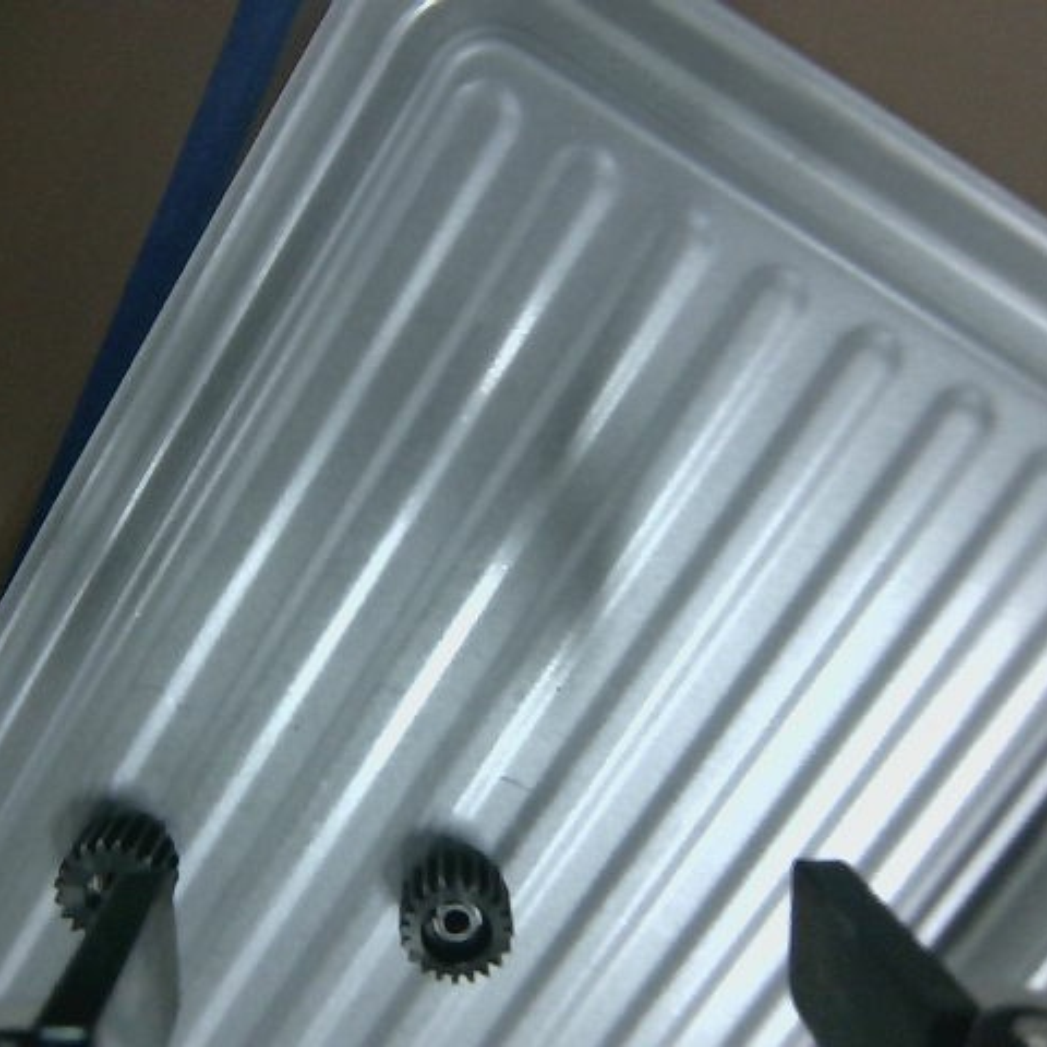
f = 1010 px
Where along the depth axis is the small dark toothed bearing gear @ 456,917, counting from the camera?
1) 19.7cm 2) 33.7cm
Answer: 1) 19.7cm
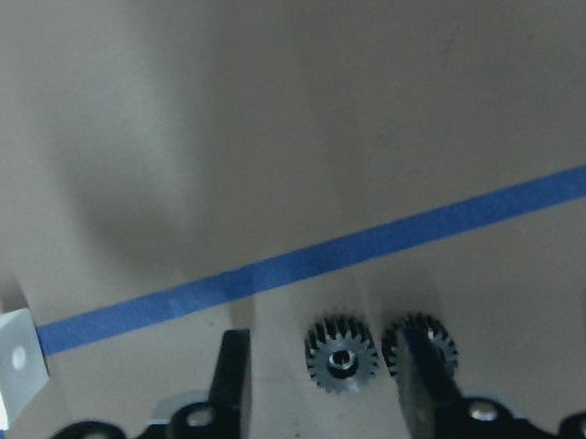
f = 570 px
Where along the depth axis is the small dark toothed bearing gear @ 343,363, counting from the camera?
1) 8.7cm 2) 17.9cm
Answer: 2) 17.9cm
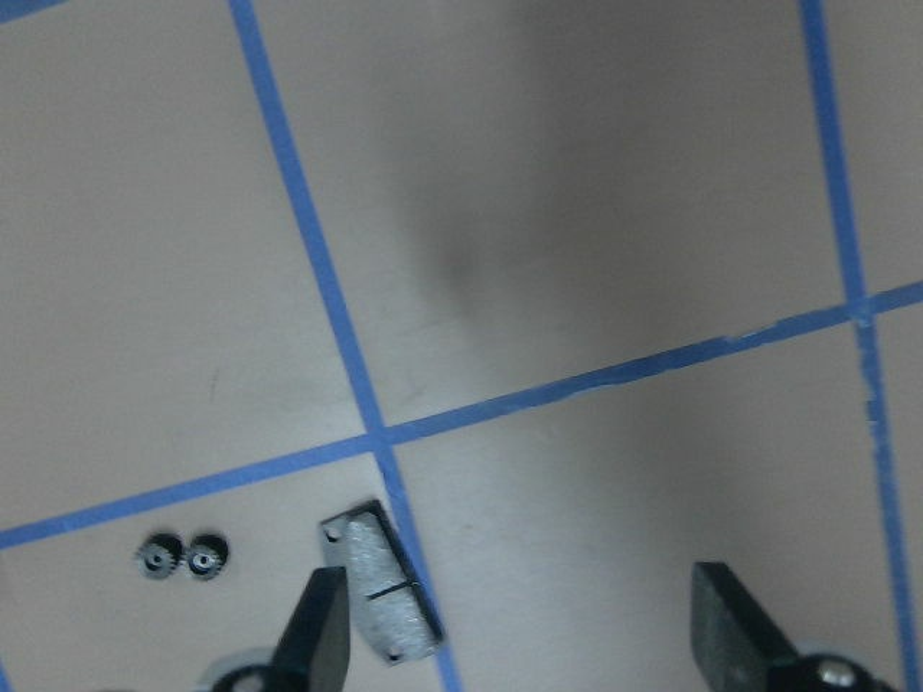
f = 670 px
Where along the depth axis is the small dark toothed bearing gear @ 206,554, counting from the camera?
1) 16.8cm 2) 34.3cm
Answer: 2) 34.3cm
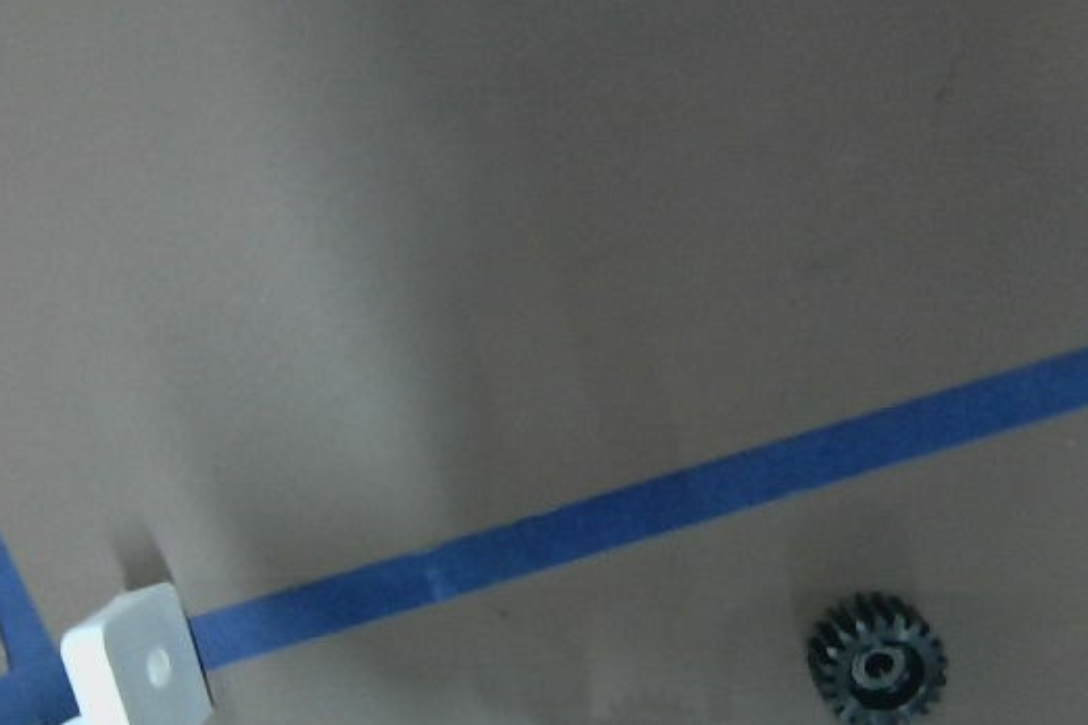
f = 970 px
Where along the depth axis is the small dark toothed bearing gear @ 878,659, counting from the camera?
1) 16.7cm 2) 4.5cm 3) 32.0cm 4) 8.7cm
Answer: 1) 16.7cm
